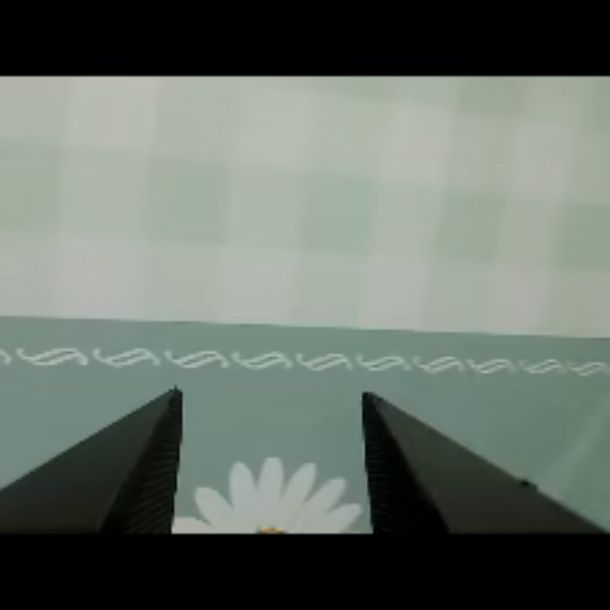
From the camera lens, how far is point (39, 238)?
30.0cm

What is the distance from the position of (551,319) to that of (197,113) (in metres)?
0.232

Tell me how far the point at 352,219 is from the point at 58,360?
0.531 feet

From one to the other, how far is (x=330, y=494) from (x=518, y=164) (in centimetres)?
20.8

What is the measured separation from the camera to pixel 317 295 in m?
0.341

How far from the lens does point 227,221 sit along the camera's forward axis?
0.321 m

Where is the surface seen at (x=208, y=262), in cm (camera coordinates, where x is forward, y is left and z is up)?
(32.3, 3.7, 2.6)

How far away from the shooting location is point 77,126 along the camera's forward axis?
29.5cm

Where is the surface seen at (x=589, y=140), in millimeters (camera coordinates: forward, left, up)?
(366, -171, 98)

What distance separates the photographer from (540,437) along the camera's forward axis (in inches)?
15.50

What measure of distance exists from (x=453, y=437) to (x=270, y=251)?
0.154m

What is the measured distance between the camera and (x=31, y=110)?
28.9 centimetres

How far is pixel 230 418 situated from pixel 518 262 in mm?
183

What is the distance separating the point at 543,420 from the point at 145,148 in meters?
0.276

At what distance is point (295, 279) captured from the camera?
1.103 ft

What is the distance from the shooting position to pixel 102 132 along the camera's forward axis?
29.9 centimetres

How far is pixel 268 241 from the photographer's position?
12.94 inches

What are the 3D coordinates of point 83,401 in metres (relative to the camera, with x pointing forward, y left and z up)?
(0.317, 0.098, -0.042)
